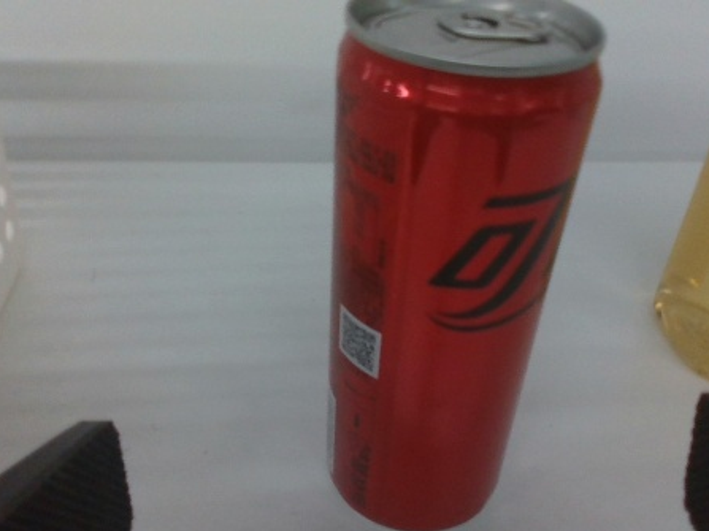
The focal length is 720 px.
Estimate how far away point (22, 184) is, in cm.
36.9
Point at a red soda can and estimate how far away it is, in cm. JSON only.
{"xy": [468, 78], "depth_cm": 13.5}
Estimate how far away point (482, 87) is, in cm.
13.5
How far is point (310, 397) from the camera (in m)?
0.266
